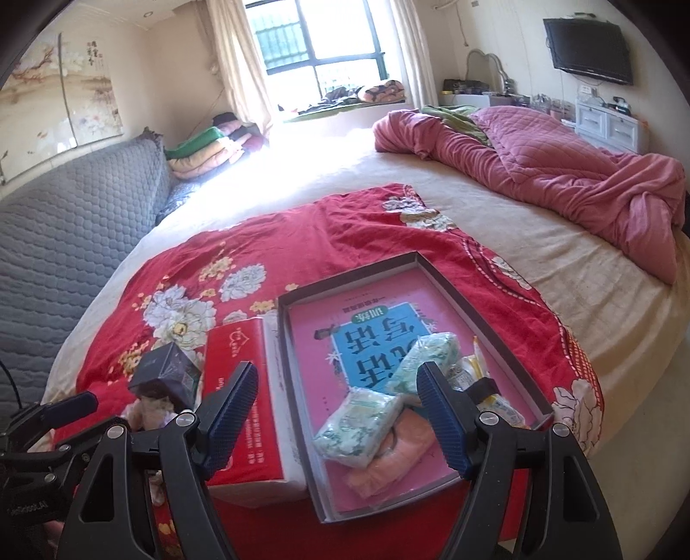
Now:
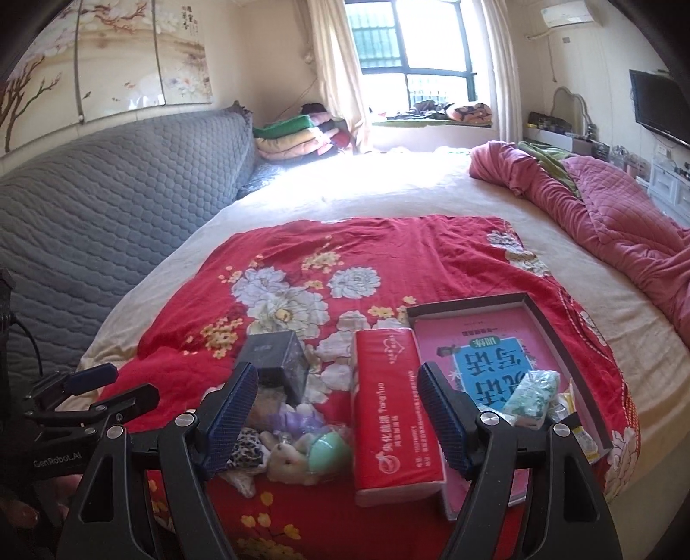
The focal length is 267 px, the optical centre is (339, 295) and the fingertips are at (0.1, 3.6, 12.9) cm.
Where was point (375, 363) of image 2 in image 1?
[219, 359]
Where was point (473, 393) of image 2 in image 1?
[354, 373]
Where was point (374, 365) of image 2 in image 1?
[217, 361]
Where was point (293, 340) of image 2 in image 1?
[173, 350]
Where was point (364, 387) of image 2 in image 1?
[206, 384]
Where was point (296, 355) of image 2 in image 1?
[179, 364]
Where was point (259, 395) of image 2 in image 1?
[148, 407]
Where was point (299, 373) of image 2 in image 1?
[186, 382]
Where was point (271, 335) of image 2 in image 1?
[158, 350]
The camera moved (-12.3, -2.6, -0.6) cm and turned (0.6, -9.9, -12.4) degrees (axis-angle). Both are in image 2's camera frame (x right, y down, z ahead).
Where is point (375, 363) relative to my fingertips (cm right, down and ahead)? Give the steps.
Match in image 1: (219, 359)
Lens distortion: too large to triangulate
Estimated depth ≈ 26.0 cm
Right of the camera ≈ 3.6 cm
Down from the camera ≈ 6.9 cm
From the fingertips = (right, down, depth) - fingertips = (3.6, 6.9, 26.0) - (0.1, 3.6, 12.9) = (3.5, 3.3, 13.1) cm
Between the fingers? no
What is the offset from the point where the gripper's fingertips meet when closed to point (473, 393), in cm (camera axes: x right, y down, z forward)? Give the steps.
Match in image 1: (354, 373)
Lens distortion: too large to triangulate
Estimated depth ≈ 29.1 cm
Right of the camera ≈ 16.9 cm
Down from the camera ≈ 12.4 cm
From the fingertips = (right, down, depth) - fingertips = (16.9, 12.4, 29.1) - (0.1, 3.6, 12.9) = (16.8, 8.8, 16.2) cm
Between the fingers? no
